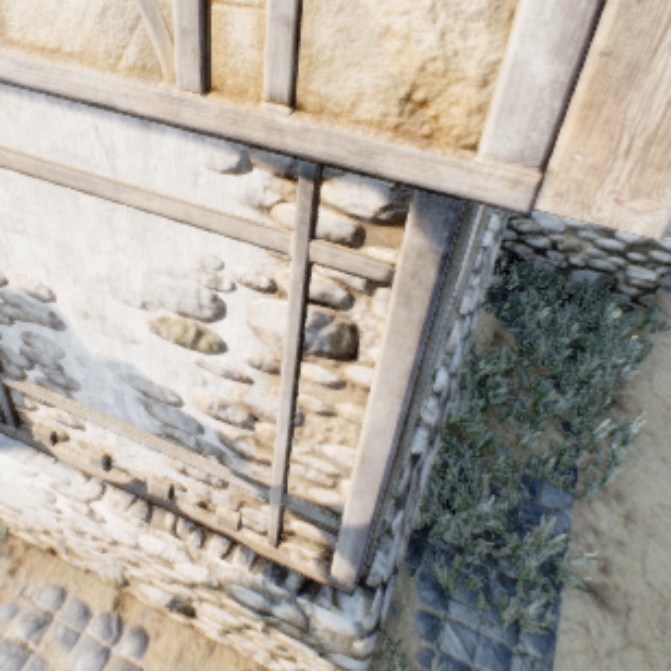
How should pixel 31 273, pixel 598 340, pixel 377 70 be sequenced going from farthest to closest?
1. pixel 598 340
2. pixel 31 273
3. pixel 377 70

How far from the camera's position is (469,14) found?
1791 mm

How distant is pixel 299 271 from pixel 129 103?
941mm

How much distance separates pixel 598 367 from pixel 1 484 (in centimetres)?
532

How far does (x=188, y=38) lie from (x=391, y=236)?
3.32 feet

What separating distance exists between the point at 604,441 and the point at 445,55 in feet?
18.2

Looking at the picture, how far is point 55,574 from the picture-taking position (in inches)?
204

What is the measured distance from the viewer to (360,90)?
2.02m

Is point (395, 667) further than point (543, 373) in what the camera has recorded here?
No

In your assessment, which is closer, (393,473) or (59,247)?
(59,247)

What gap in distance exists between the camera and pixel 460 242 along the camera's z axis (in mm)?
2641

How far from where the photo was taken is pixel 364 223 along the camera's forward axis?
8.47 feet

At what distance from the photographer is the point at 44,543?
5.19 m

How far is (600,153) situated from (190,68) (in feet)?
3.97

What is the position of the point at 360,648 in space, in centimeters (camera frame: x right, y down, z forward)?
(10, 178, 431)

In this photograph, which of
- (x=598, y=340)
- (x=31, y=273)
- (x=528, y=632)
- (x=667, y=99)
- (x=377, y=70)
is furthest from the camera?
(x=598, y=340)

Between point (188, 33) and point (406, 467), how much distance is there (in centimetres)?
367

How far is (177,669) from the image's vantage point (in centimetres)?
489

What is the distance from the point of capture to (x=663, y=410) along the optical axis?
712 centimetres

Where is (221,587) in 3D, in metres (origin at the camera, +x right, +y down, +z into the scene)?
(-0.75, 1.55, 4.46)

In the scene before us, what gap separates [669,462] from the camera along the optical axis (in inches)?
264

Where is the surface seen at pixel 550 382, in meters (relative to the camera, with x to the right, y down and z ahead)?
(1.98, 0.40, 7.19)

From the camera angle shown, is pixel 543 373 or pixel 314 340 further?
pixel 543 373
